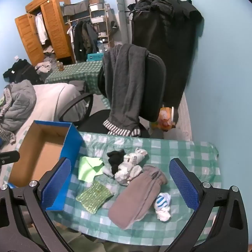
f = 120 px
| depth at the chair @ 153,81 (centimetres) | 53.9 |
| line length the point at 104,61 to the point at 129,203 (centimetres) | 69.5 |
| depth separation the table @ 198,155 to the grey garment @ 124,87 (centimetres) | 25.8 |
